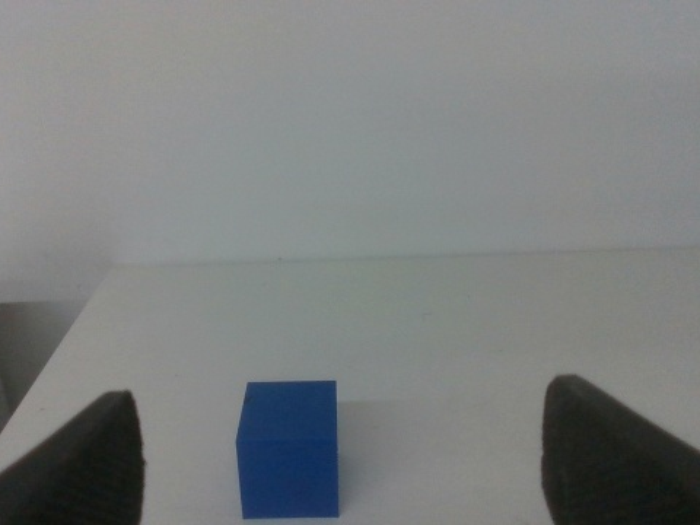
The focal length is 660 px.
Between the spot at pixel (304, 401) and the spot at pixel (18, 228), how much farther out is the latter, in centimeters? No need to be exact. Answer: 27
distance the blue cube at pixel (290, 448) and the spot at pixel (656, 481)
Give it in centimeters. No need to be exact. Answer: 25
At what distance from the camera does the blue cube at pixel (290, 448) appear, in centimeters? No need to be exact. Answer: 32
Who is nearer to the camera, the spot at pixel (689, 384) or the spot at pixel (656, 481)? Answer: spot at pixel (656, 481)
